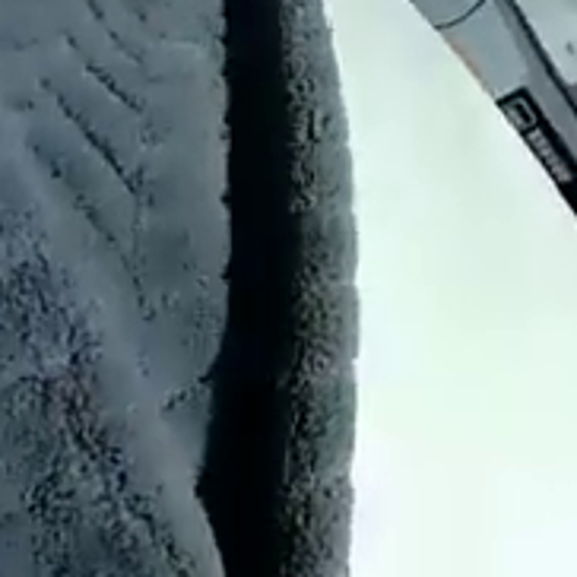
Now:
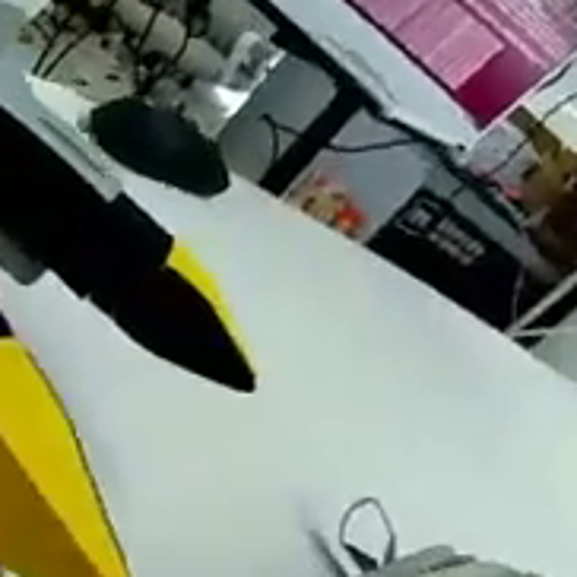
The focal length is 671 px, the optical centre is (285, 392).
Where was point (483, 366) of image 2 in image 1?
[470, 103]
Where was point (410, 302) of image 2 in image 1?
[405, 12]
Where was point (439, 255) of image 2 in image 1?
hidden
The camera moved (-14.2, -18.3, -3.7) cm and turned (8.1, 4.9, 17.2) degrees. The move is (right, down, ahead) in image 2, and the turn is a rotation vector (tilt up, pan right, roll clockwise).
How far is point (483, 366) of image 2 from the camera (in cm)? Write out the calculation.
Same point in image 1: (470, 103)
Lens distortion: too large to triangulate
Depth ≈ 61.7 cm
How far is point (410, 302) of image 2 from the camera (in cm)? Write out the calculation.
Same point in image 1: (405, 12)
Lens distortion: too large to triangulate
Depth ≈ 58.3 cm
